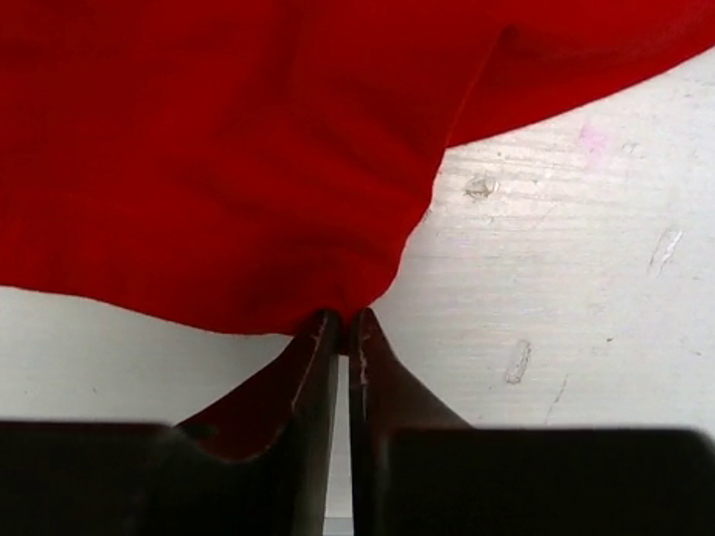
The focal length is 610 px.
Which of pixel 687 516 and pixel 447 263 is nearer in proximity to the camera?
pixel 687 516

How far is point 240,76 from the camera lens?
128mm

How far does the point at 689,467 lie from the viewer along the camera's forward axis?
33mm

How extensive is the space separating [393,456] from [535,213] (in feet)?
0.406

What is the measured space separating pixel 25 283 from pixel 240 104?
0.070 m

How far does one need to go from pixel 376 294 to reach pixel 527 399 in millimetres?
56

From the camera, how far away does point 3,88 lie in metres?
0.128

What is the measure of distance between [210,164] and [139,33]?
30 millimetres

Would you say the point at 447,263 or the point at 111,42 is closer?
the point at 111,42

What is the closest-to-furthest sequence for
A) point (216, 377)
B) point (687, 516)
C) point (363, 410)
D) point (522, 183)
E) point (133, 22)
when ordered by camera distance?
point (687, 516) < point (363, 410) < point (133, 22) < point (522, 183) < point (216, 377)

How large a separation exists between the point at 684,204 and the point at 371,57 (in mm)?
86

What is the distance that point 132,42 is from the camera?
4.93 inches

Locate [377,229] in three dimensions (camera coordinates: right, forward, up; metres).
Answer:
(0.005, 0.143, 0.009)

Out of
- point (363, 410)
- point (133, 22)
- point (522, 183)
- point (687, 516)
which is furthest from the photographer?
point (522, 183)

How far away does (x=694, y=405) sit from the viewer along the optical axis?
173 mm

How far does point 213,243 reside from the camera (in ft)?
0.470

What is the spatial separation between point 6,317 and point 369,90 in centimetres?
10.8

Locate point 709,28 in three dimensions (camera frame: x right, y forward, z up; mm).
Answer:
(76, 127, 52)

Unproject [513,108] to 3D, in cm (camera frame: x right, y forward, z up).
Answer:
(3.5, 13.5, 3.6)

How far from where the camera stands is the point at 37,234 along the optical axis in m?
0.142

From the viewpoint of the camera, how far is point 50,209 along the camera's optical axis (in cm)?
13.9

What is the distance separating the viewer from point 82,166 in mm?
136

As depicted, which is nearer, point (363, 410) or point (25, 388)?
point (363, 410)
